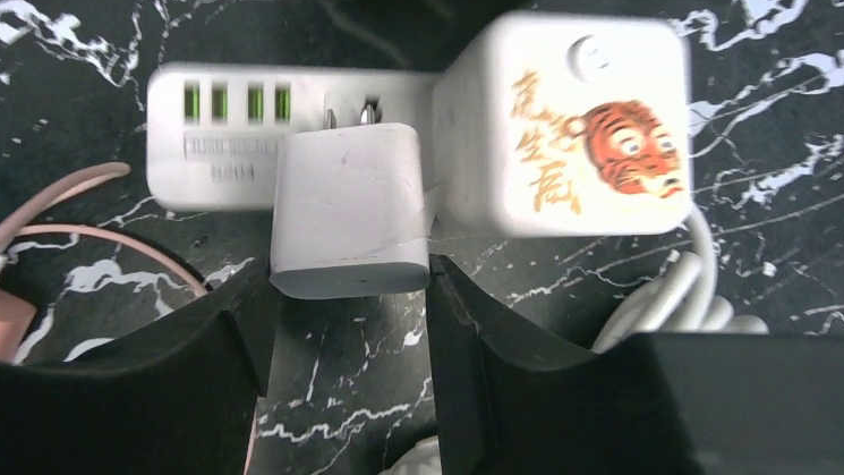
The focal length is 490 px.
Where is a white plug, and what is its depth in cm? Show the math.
Position in the image: (348, 237)
Edge pixels: (342, 128), (351, 295)
Size in the image = sqrt((351 - 342)^2 + (295 - 128)^2) = 167 px
Actual size: about 4.8 cm
Distance = focal length * actual size / size in the image = 490 * 4.8 / 167 = 14.1 cm
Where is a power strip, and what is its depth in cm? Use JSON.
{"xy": [226, 109], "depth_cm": 15.9}
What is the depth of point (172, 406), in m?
0.067
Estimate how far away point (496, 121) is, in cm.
11.9
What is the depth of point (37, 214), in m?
0.190
